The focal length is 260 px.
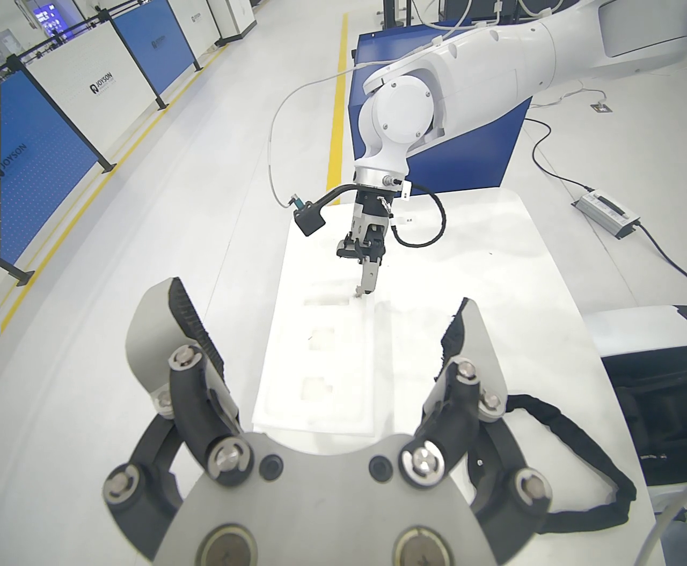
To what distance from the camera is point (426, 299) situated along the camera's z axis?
52.3 centimetres

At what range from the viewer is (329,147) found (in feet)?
6.563

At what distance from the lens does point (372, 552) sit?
0.047m

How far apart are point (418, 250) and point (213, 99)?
3790 millimetres

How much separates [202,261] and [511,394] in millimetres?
1636

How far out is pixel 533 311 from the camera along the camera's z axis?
46.5 cm

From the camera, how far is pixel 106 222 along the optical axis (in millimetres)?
2095

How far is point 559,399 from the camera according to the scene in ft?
1.254

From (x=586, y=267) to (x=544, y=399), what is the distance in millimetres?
1147

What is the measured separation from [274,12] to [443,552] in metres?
8.446

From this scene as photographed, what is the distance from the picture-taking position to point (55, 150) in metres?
2.165

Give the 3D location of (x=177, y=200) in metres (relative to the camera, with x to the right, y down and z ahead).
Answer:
(-1.209, -0.696, 2.019)

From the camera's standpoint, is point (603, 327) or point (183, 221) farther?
point (183, 221)

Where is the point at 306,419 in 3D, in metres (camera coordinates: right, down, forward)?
(-0.036, 0.213, 0.409)

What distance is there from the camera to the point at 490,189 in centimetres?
65.3

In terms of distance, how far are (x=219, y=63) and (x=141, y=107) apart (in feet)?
5.953

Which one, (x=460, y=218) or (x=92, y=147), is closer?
(x=460, y=218)

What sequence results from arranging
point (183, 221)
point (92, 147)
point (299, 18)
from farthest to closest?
point (299, 18) > point (92, 147) > point (183, 221)

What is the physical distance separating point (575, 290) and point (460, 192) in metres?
0.878

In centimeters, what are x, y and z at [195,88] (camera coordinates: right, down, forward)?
(-195.6, -292.1, 358.0)

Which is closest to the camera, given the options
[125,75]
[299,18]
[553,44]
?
[553,44]

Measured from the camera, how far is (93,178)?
2.588 meters

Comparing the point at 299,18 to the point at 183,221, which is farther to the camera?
the point at 299,18
